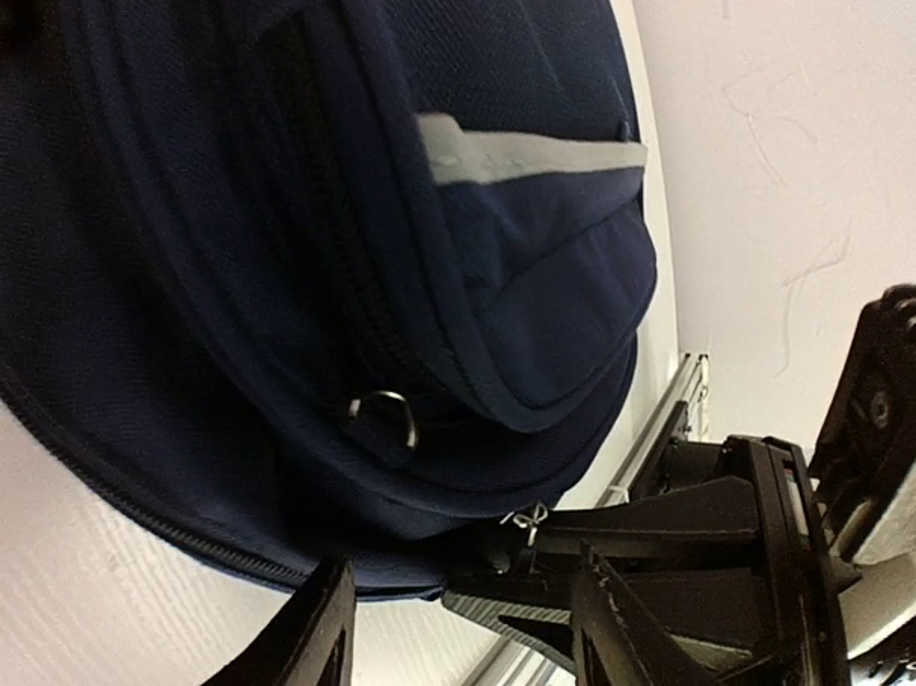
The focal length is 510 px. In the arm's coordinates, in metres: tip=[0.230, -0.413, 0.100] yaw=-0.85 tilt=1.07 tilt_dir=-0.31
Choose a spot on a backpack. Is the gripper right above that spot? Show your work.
Backpack: pixel (276, 376)
Going straight down, the gripper lands at: (385, 547)
Error right in the picture ~ -0.030 m
Error up in the picture ~ 0.042 m
Picture right, in the arm's axes = (cos(yaw), sin(yaw)) = (cos(-0.85), sin(-0.85)) = (0.660, -0.751)
Picture up, in the arm's axes = (-sin(yaw), cos(yaw)) = (0.751, 0.660)
Move = error right * picture right + error up * picture up = -0.030 * (0.660, -0.751) + 0.042 * (0.751, 0.660) = (0.012, 0.050) m
Target = tip + move = (0.230, -0.413) + (0.012, 0.050) = (0.242, -0.363) m
Distance to move = sqrt(0.012**2 + 0.050**2) = 0.051 m
Lined up (within 0.02 m)? 0.051 >= 0.02, so no
